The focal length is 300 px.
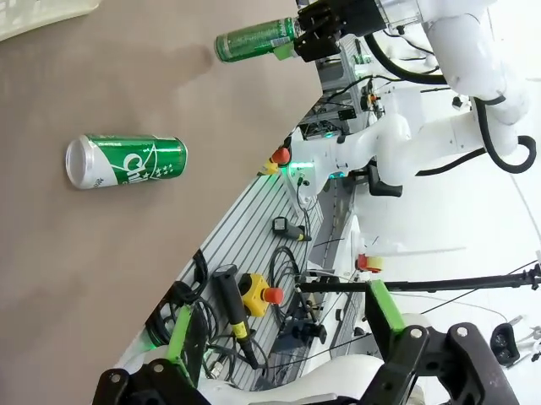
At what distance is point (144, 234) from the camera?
0.342 m

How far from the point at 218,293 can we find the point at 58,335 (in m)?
0.426

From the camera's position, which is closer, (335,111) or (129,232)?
(129,232)

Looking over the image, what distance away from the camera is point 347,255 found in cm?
125.1

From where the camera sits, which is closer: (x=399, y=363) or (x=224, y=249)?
(x=399, y=363)

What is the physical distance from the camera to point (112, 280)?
297 mm

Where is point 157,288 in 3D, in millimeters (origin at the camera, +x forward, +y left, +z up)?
(354, 148, -87)

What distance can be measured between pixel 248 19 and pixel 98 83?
0.435m

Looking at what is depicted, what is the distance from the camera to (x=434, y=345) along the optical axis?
0.090 m

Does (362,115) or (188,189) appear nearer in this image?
(188,189)

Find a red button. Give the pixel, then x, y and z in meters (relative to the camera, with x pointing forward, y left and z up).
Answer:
(256, 290), at (0.702, 0.047, -0.170)

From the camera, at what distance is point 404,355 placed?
0.274 feet

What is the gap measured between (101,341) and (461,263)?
345.4 cm

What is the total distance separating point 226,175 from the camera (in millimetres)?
497

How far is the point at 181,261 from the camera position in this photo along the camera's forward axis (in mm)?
396

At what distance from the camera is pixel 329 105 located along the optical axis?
2.814 m

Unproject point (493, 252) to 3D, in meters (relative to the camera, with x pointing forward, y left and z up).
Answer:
(2.902, -2.507, -0.396)

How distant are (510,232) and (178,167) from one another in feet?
13.329
